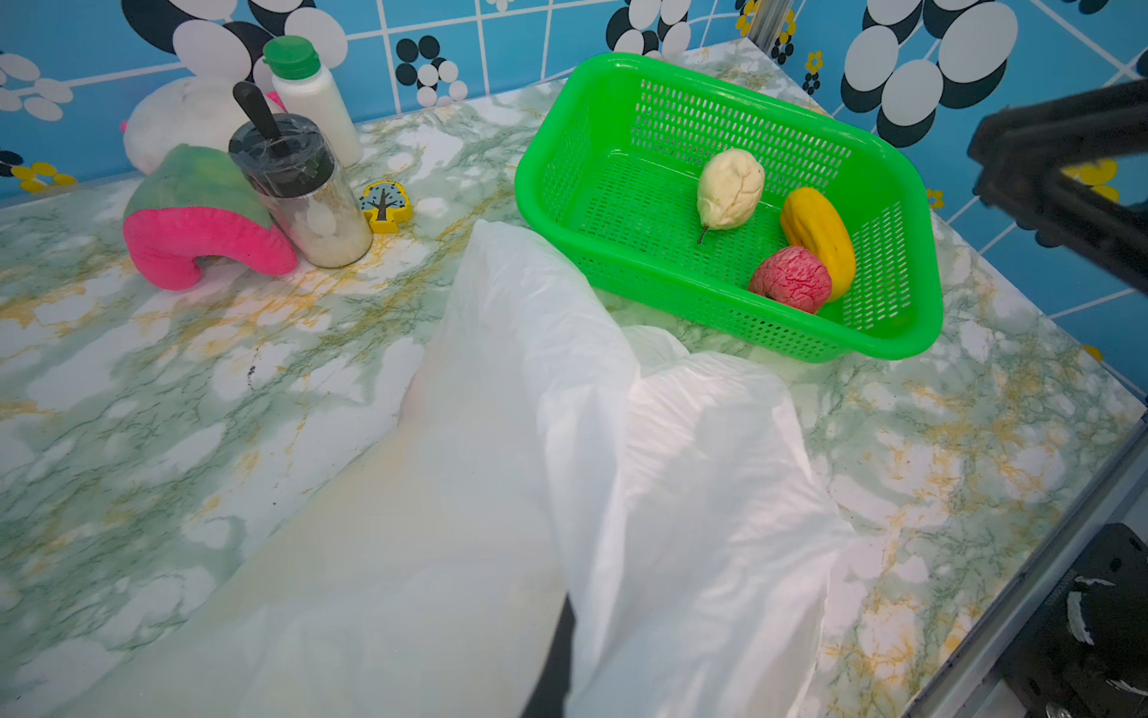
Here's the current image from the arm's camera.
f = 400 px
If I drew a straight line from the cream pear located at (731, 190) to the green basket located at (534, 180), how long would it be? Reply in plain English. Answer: The estimated distance from the green basket located at (534, 180) to the cream pear located at (731, 190) is 214 millimetres.
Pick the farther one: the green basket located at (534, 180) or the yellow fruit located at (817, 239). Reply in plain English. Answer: Between the green basket located at (534, 180) and the yellow fruit located at (817, 239), the one lying at greater depth is the yellow fruit.
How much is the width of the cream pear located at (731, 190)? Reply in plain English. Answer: To grasp the cream pear located at (731, 190), the gripper must open about 66 millimetres.
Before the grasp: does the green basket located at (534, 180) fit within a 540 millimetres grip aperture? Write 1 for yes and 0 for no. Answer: 1
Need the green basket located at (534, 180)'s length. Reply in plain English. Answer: Tip to tip, the green basket located at (534, 180) measures about 371 millimetres.
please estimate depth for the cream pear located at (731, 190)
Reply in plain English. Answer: The estimated depth of the cream pear located at (731, 190) from the camera is 427 millimetres.
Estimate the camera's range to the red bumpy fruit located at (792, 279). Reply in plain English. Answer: The distance from the camera to the red bumpy fruit located at (792, 279) is 374 millimetres.
